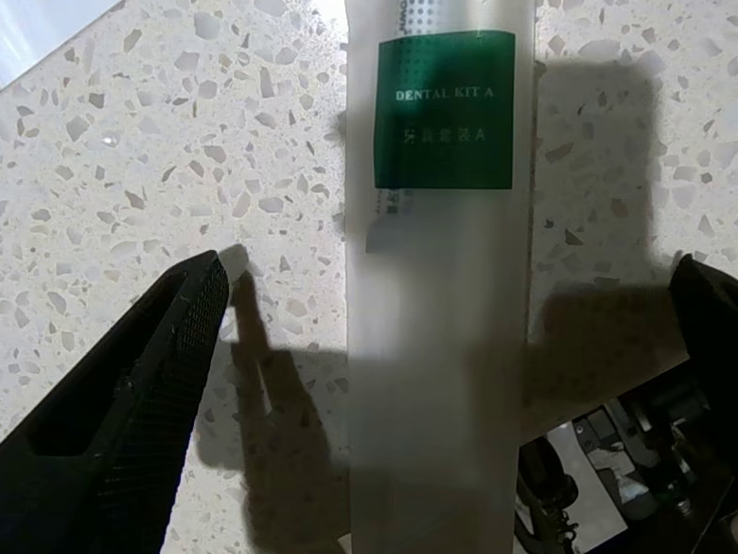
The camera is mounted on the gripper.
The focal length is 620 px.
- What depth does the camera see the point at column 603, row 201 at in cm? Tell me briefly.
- Looks like 12.6cm.
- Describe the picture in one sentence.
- A long translucent dental kit packet with a green label lies on a speckled surface between two black gripper fingers, with some dark equipment visible at the lower right.
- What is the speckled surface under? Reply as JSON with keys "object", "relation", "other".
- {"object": "speckled surface", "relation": "under", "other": "dental kit packet"}
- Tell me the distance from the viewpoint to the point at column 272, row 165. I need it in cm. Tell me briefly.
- Somewhere near 13.6cm.
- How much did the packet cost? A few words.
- Can't tell from the photo.
